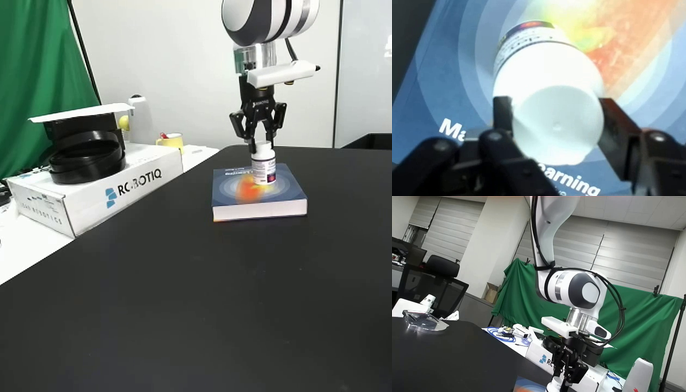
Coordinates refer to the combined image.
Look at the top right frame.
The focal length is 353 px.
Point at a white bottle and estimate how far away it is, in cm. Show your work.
Pixel: (547, 65)
Edges: (492, 93), (603, 93)
Apparent size = 603 - 492 = 111 px
Actual size ≈ 5.4 cm
Depth = focal length * actual size / apparent size = 353 * 5.4 / 111 = 17.2 cm
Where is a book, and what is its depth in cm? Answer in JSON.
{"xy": [432, 96], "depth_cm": 25.6}
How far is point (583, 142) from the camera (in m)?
0.157
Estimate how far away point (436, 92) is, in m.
0.255
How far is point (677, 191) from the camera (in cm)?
9.0
